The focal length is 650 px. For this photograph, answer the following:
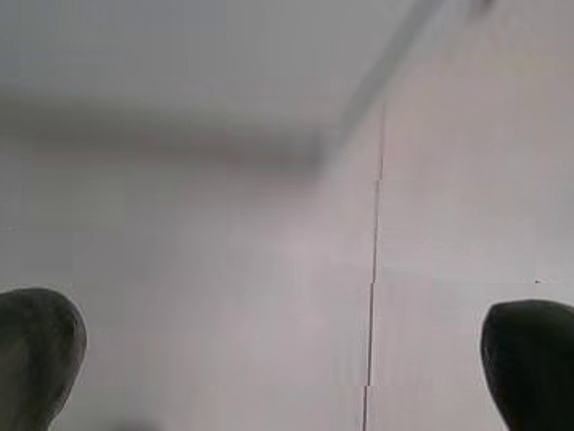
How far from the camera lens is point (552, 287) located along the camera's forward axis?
0.672m

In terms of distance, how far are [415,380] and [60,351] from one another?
58.4cm

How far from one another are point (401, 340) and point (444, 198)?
0.149m

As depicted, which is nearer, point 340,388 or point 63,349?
point 63,349

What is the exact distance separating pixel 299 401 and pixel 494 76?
38.8 cm

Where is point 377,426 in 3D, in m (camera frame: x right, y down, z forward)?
(0.085, 0.203, 0.623)

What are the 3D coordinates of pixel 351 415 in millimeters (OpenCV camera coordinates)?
(61, 192, 621)

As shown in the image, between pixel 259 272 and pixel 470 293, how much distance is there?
21.0cm

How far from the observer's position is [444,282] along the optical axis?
658 millimetres

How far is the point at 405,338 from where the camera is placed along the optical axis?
643 mm

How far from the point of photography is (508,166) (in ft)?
2.262

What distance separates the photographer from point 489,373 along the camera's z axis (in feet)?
0.342

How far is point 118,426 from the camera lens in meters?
0.586

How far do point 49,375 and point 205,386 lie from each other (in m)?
0.542

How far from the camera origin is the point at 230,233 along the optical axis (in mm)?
641

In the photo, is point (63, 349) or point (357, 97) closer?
point (63, 349)

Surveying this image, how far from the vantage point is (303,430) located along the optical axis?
612 millimetres

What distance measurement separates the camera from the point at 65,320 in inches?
3.76

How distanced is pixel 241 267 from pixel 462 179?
0.790 feet

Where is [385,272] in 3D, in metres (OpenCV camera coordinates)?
(0.095, 0.057, 0.651)
